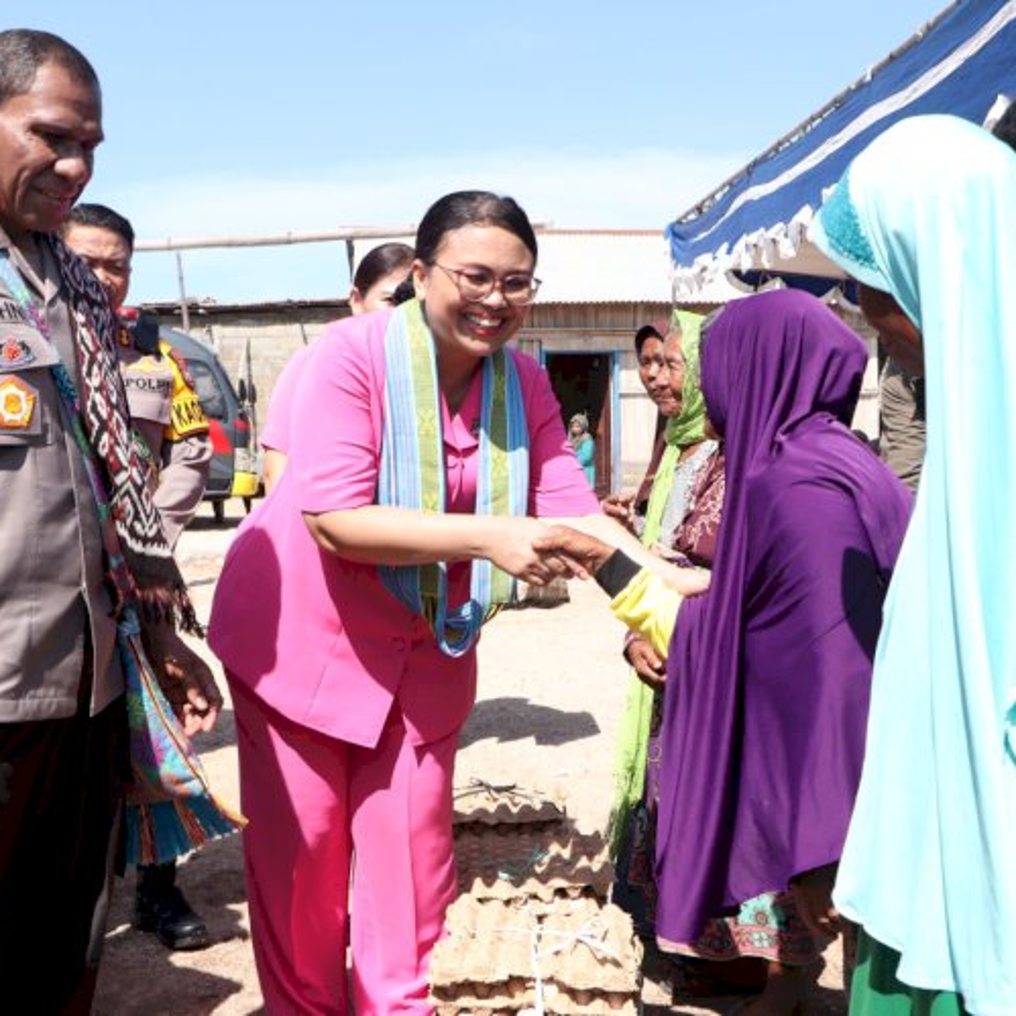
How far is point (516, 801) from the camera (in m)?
3.36
